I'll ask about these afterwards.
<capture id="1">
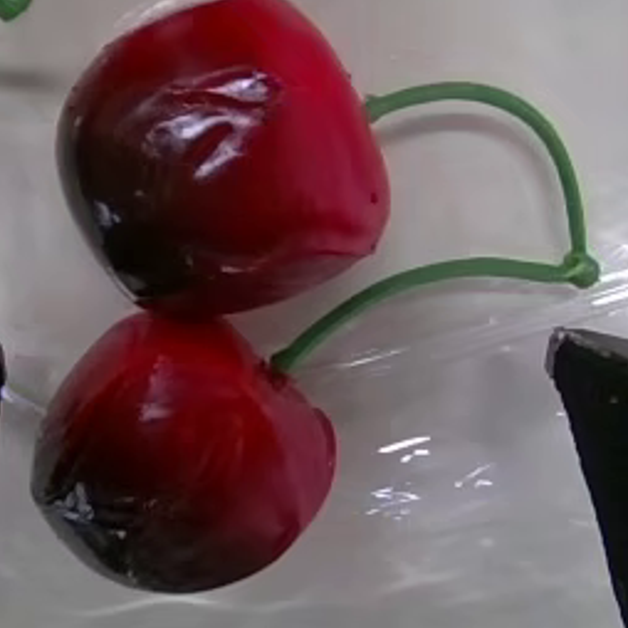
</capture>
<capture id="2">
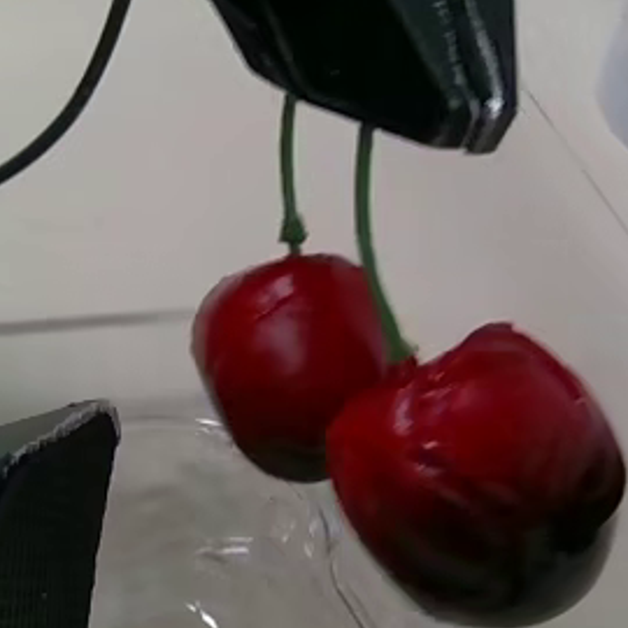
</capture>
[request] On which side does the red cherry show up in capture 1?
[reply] left
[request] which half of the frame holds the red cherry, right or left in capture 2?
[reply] right
